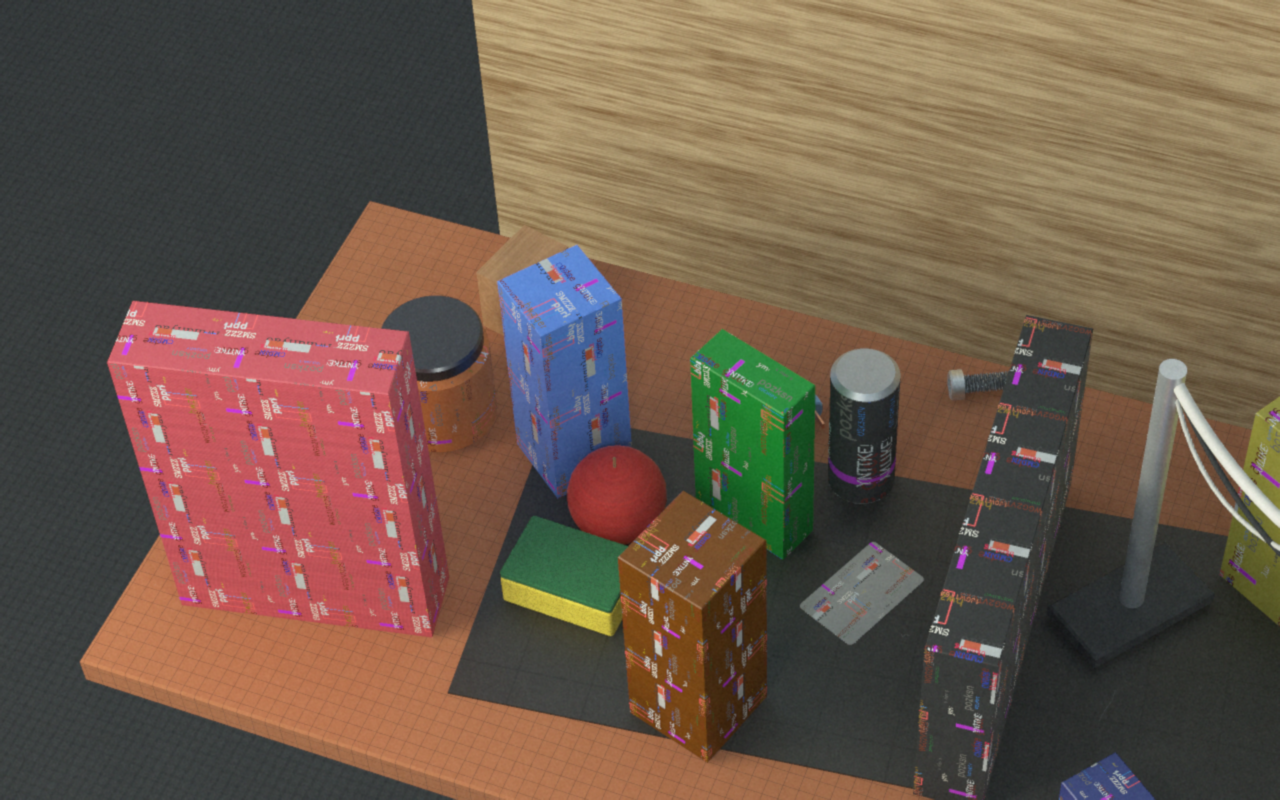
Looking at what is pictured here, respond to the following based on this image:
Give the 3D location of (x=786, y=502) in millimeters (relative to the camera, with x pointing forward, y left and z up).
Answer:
(1938, -111, -78)

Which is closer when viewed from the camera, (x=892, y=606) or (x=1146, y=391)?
(x=892, y=606)

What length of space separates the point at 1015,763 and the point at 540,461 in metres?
0.449

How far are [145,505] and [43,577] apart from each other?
0.486 ft

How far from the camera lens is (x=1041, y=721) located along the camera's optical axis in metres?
1.886

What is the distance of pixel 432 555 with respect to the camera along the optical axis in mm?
1927

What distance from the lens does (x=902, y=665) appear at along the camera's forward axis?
6.308 ft

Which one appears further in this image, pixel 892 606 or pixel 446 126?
pixel 446 126

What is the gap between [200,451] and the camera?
182.7 centimetres

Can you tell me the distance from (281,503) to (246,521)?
4.2 cm

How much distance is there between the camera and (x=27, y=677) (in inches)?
113.68

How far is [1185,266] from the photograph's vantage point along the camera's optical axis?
2.312 meters

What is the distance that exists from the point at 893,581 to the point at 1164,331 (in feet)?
1.792

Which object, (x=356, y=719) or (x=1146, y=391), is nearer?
(x=356, y=719)

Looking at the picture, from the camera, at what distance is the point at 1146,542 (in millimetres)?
1866

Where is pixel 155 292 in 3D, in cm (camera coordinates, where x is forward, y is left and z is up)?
(326.2, 61.9, 13.7)

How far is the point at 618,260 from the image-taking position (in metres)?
2.605

